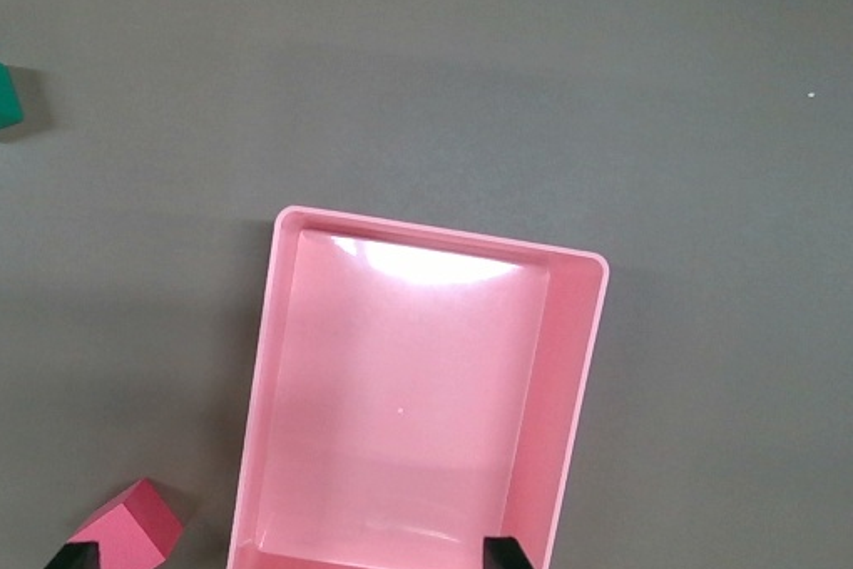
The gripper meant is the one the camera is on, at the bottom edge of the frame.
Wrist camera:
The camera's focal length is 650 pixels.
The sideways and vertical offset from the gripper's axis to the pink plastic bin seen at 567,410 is 18.6 centimetres to the right and 4.8 centimetres down.
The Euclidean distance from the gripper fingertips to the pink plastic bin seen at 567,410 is 36.4 centimetres.
